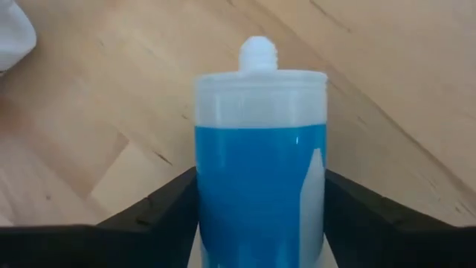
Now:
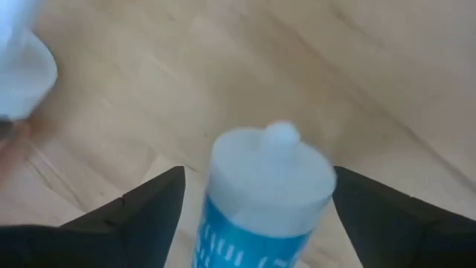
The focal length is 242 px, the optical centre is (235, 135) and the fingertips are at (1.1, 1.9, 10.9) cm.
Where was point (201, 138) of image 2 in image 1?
[178, 119]
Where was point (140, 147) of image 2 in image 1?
[108, 134]
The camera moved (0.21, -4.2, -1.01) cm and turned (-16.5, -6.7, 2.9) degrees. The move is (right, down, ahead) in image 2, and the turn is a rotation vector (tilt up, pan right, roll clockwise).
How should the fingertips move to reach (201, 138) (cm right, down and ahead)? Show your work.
In image 1: (178, 119)
Lens distortion: small
With the camera's turn undone = (178, 119) rotated by (16.5, 6.7, -2.9) degrees = (202, 49)
Disparity in y = 49 − 138 = -89 px
Pixels from centre = 49 − 135 = -86 px
Depth = (focal length × move down − pixels from centre × move ahead) / disparity = (242 × (-4.2) − (-86) × (-1.01)) / (-89) = (-1016.4 − 86.86) / (-89) = -1103.26 / (-89) = 12.4 cm
Right of the camera = (x − centre x) × depth / focal length = (201 − 235) × 12.4 / 242 = -1.7 cm
Down from the camera = (y − centre y) × depth / focal length = (138 − 135) × 12.4 / 242 = 0.2 cm
Offset = (right, down, depth) − fingertips = (-1.7, 0.2, 12.4) − (1.1, 1.9, 10.9) = (-2.8, -1.7, 1.5) cm
Between the fingers? no
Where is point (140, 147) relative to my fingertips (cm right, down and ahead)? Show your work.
In image 1: (108, 134)
Lens distortion: small
With the camera's turn undone = (108, 134) rotated by (16.5, 6.7, -2.9) degrees = (137, 70)
Disparity in y = 70 − 147 = -77 px
Pixels from centre = 70 − 135 = -65 px
Depth = (focal length × move down − pixels from centre × move ahead) / disparity = (242 × (-4.2) − (-65) × (-1.01)) / (-77) = (-1016.4 − 65.65) / (-77) = -1082.05 / (-77) = 14.1 cm
Right of the camera = (x − centre x) × depth / focal length = (140 − 235) × 14.1 / 242 = -5.5 cm
Down from the camera = (y − centre y) × depth / focal length = (147 − 135) × 14.1 / 242 = 0.7 cm
Offset = (right, down, depth) − fingertips = (-5.5, 0.7, 14.1) − (1.1, 1.9, 10.9) = (-6.6, -1.2, 3.2) cm
Between the fingers? no
